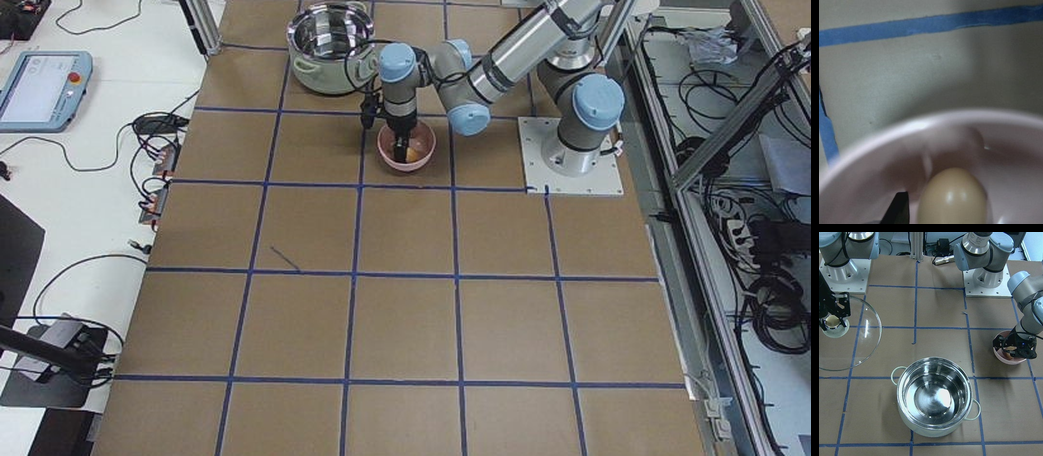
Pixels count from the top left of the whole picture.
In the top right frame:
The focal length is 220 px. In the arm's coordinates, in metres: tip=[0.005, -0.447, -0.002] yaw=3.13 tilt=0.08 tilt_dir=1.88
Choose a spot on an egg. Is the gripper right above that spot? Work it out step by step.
Egg: at (952, 200)
Going straight down, the gripper lands at: (975, 196)
Gap right in the picture: about -0.016 m
Gap up in the picture: about 0.015 m
Picture right, in the arm's axes = (cos(yaw), sin(yaw)) = (cos(3.13), sin(3.13)) = (-1.000, 0.012)
Picture up, in the arm's axes = (-sin(yaw), cos(yaw)) = (-0.012, -1.000)
Move = gap right * picture right + gap up * picture up = -0.016 * (-1.000, 0.012) + 0.015 * (-0.012, -1.000) = (0.016, -0.015) m
Target = tip + move = (0.005, -0.447) + (0.016, -0.015) = (0.021, -0.462) m
Distance to move = sqrt(0.016^2 + (-0.015)^2) = 0.022 m
Lined up (within 0.02 m)? 0.022 >= 0.02, so no
